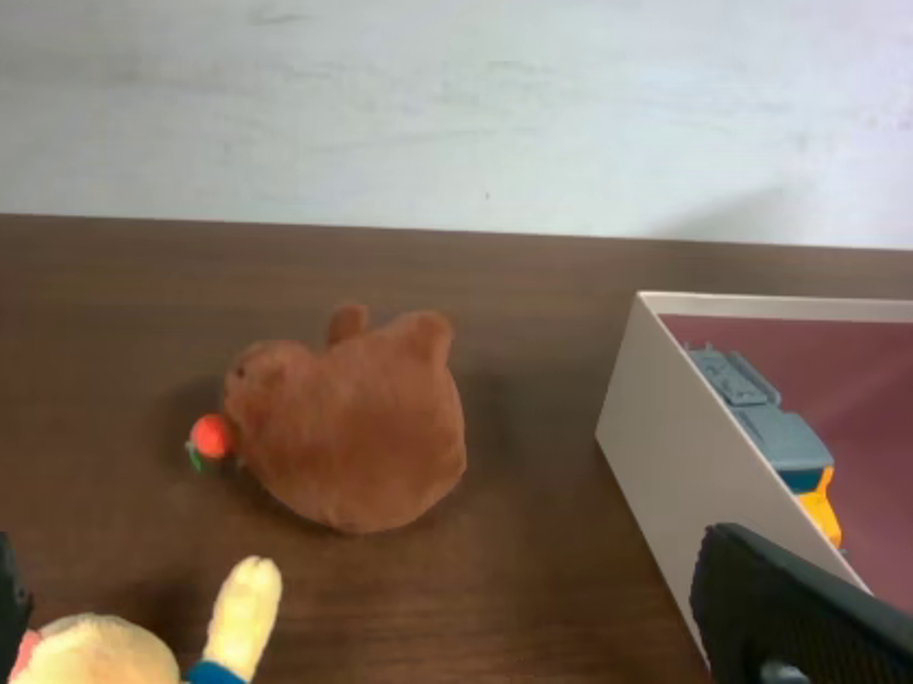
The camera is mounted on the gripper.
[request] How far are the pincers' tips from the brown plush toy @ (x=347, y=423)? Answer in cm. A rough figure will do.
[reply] I estimate 20 cm.
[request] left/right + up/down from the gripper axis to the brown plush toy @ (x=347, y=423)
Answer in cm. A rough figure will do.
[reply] Go 1 cm to the left and 10 cm down.
